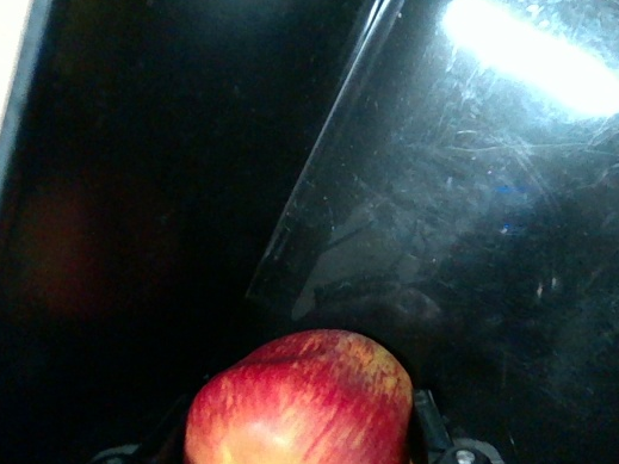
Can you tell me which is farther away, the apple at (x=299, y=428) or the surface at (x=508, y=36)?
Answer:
the surface at (x=508, y=36)
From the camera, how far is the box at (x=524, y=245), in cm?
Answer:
13.9 centimeters
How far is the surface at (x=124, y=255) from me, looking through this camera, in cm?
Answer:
11.4 centimeters
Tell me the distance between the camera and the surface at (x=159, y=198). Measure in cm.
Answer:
11.3 centimeters
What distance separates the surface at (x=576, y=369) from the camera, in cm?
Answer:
13.8 centimeters
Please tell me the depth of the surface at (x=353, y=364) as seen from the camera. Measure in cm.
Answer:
13.0 centimeters
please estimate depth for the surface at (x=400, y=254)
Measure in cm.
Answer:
15.6 centimeters
